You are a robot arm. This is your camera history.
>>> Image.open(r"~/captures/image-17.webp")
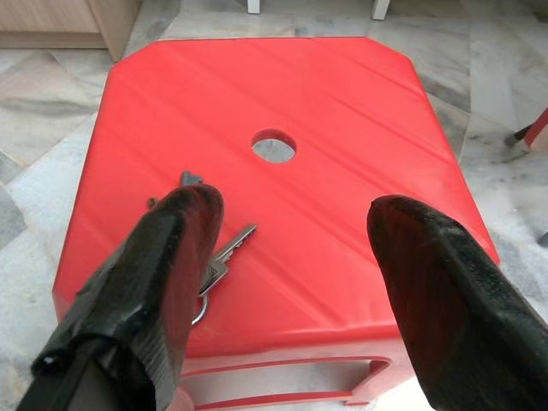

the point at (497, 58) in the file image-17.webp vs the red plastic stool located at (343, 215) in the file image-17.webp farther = The point at (497, 58) in the file image-17.webp
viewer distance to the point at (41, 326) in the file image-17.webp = 22.7 inches
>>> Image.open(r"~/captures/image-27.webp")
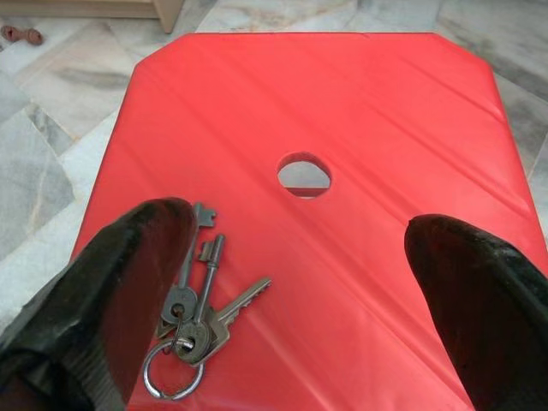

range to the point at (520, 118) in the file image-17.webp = 34.9 inches
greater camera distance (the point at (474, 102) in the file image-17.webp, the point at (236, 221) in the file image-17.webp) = The point at (474, 102) in the file image-17.webp
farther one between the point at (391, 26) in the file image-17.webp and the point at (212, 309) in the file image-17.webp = The point at (391, 26) in the file image-17.webp
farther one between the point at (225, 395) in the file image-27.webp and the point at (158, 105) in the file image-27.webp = The point at (158, 105) in the file image-27.webp
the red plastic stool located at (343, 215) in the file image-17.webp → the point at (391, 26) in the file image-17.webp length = 42.5 inches
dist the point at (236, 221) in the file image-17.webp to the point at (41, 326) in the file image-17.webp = 22.1 inches
